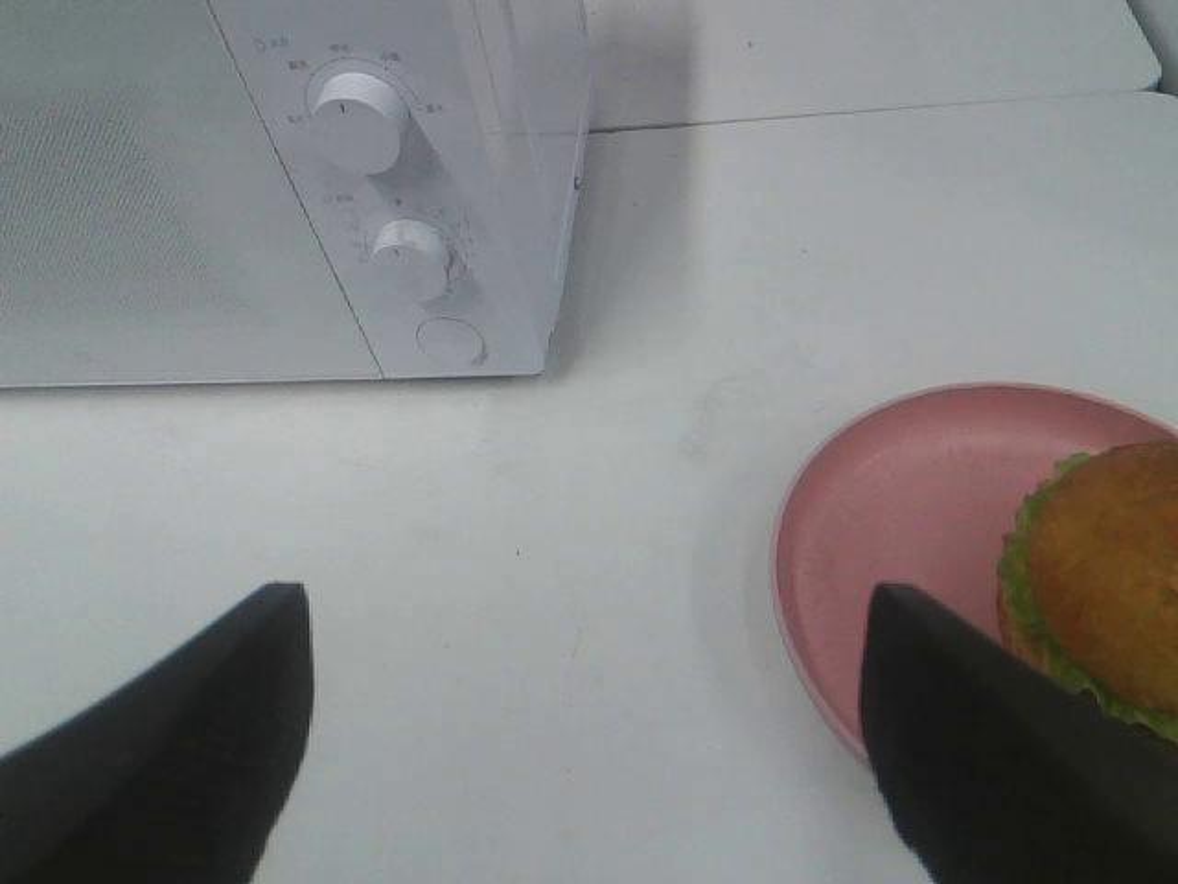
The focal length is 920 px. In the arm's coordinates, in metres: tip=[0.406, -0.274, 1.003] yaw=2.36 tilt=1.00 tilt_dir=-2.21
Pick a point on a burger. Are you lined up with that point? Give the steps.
Burger: at (1112, 571)
Going straight down, the gripper lands: below the image
Offset right in the image ≈ 0.138 m
Offset up in the image ≈ 0.086 m
Image right, in the arm's axes = (cos(yaw), sin(yaw)) = (cos(2.36), sin(2.36)) = (-0.710, 0.704)
Image up, in the arm's axes = (-sin(yaw), cos(yaw)) = (-0.704, -0.710)
Move = offset right × image right + offset up × image up = 0.138 × (-0.710, 0.704) + 0.086 × (-0.704, -0.710) = (-0.159, 0.036) m
Target = tip + move = (0.406, -0.274) + (-0.159, 0.036) = (0.247, -0.238) m
Length of the move = √((-0.159)² + 0.036²) = 0.163 m
Lined up (within 0.02 m)? 0.163 ≥ 0.02, so no
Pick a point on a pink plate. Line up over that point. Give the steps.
Pink plate: at (902, 533)
Going straight down, the gripper lands: below the image
Offset right in the image ≈ 0.092 m
Offset up in the image ≈ 0.150 m
Image right, in the arm's axes = (cos(yaw), sin(yaw)) = (cos(2.36), sin(2.36)) = (-0.710, 0.704)
Image up, in the arm's axes = (-sin(yaw), cos(yaw)) = (-0.704, -0.710)
Move = offset right × image right + offset up × image up = 0.092 × (-0.710, 0.704) + 0.150 × (-0.704, -0.710) = (-0.171, -0.042) m
Target = tip + move = (0.406, -0.274) + (-0.171, -0.042) = (0.235, -0.316) m
Length of the move = √((-0.171)² + (-0.042)²) = 0.176 m
Lined up before moving (within 0.02 m)? 0.176 ≥ 0.02, so no
